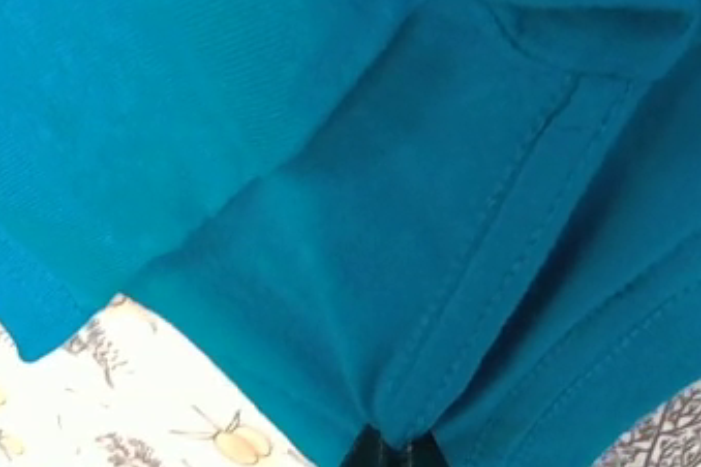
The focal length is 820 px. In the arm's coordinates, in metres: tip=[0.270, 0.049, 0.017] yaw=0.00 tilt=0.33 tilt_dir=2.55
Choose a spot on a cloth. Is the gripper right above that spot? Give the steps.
Cloth: pixel (433, 116)
Going straight down, the gripper lands at: (404, 417)
Gap right in the picture: about 0.005 m
Gap up in the picture: about 0.061 m
Picture right, in the arm's axes = (cos(yaw), sin(yaw)) = (cos(0.00), sin(0.00)) = (1.000, 0.000)
Picture up, in the arm's axes = (-sin(yaw), cos(yaw)) = (0.000, 1.000)
Move = gap right * picture right + gap up * picture up = 0.005 * (1.000, 0.000) + 0.061 * (0.000, 1.000) = (0.005, 0.061) m
New position = tip + move = (0.270, 0.049) + (0.005, 0.061) = (0.275, 0.110) m
Distance to move = sqrt(0.005^2 + 0.061^2) = 0.061 m
Lined up (within 0.02 m)? 0.061 >= 0.02, so no
